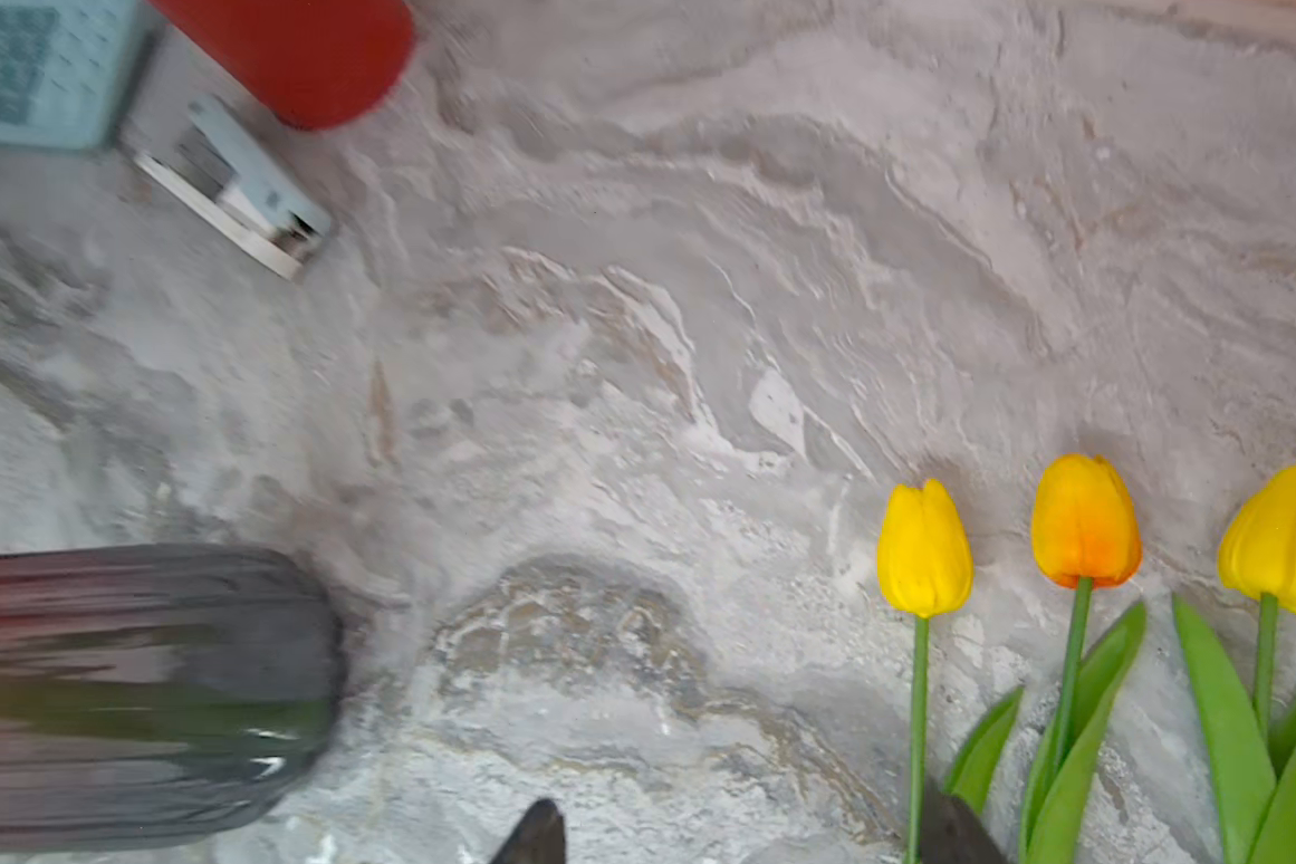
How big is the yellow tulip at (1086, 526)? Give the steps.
Real size ≈ 3.9 cm
Edge pixels: (1086, 457), (1086, 577)
Size in the image = 577 − 457 = 120 px
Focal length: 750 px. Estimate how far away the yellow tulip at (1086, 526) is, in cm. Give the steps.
Depth = focal length × real size / size in the image = 750 × 3.9 / 120 = 24.4 cm
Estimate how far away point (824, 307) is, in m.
0.323
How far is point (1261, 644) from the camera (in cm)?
24.7
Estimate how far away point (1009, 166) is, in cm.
32.6
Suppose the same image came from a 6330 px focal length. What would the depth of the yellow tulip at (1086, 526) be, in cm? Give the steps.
Depth = focal length × real size / size in the image = 6330 × 3.9 / 120 = 205.7 cm
